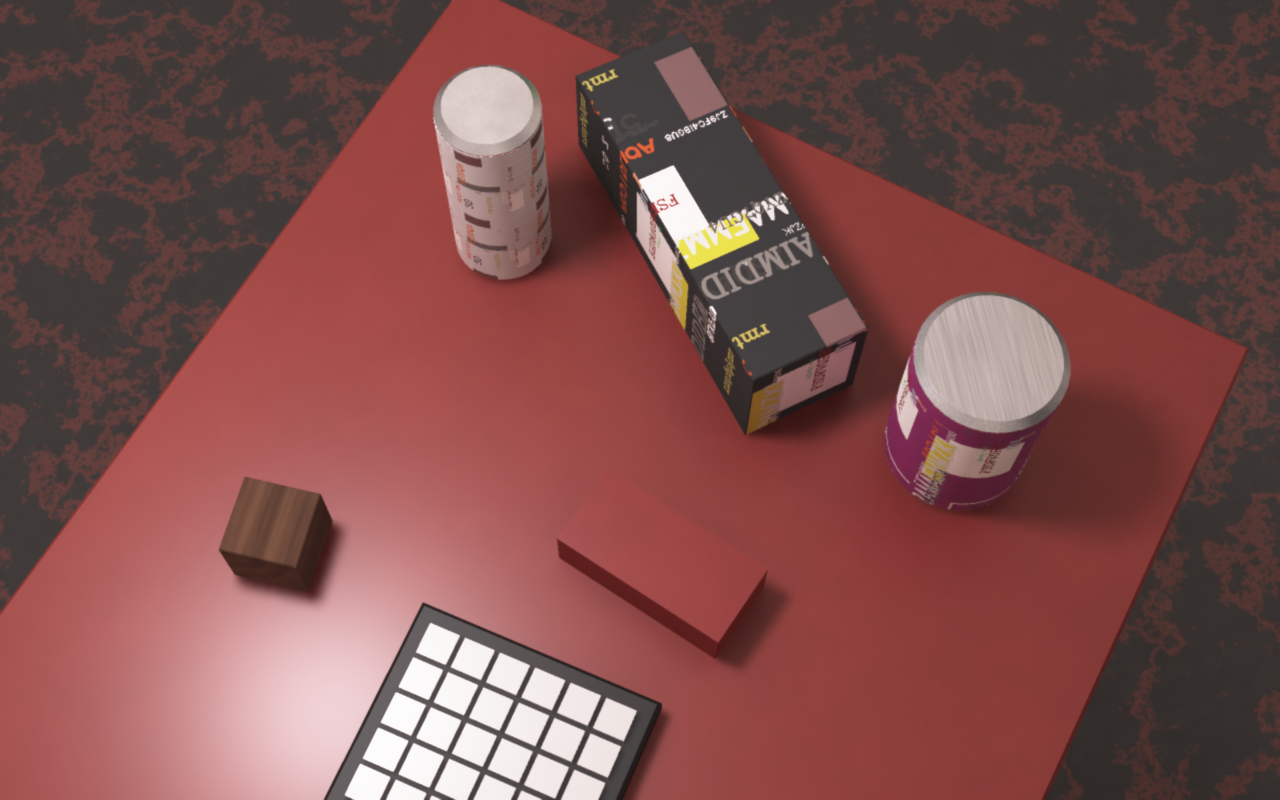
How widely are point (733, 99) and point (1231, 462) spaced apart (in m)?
0.671

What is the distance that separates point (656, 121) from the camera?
0.911m

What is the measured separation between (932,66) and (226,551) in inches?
52.48

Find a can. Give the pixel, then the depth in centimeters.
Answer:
(495,170), 84.3 centimeters

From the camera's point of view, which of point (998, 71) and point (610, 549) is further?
point (998, 71)

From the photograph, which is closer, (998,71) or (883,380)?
(883,380)

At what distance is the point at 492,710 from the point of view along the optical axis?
2.734 feet

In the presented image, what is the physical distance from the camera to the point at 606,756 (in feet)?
2.705

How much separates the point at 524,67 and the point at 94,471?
0.936m

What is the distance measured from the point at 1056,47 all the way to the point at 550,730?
1.390m

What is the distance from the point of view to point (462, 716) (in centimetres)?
83.5

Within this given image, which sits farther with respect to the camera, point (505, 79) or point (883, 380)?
point (883, 380)

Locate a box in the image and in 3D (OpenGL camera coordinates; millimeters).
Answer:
(718,233), at (40, 85, -884)

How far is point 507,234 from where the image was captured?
35.47 inches

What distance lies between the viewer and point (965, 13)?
200.5cm

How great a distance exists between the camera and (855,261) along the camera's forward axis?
0.957 m

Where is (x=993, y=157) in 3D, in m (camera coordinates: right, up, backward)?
(0.395, 0.271, -1.923)

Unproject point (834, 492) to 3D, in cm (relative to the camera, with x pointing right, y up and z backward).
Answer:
(10.2, -4.8, -90.0)

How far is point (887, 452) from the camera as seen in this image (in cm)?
89.9
